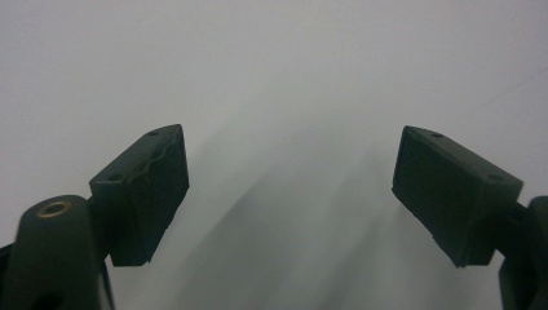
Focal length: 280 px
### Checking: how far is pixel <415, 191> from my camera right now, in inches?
The camera is 3.5 in from pixel <415, 191>.

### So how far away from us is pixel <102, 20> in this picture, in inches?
Looks like 7.5 in.

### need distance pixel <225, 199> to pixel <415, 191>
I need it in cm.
About 7.3 cm apart.

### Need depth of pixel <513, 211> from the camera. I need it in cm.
Roughly 6.5 cm.

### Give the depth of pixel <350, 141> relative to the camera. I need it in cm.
Depth: 12.8 cm.

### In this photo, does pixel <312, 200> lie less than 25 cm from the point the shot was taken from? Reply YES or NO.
YES

